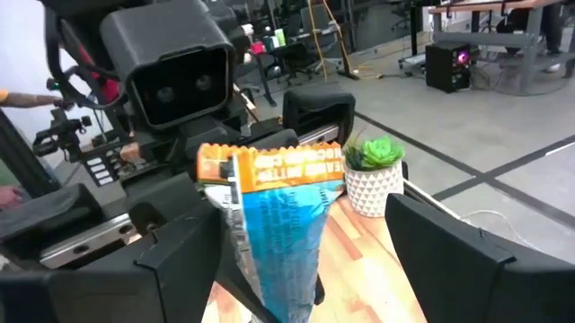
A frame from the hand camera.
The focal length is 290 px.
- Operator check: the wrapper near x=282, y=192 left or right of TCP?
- I'd say left.
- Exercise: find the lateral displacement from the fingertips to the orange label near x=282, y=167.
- Best guess: 1.1 cm to the left.
